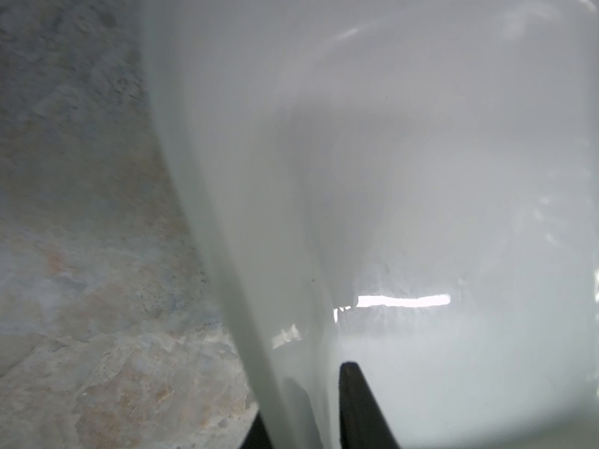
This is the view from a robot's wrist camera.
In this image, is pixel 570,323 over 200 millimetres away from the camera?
no
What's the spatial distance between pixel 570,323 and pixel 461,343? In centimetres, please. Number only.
5.0
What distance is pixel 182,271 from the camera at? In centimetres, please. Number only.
11.8
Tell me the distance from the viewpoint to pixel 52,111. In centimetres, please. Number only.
10.6
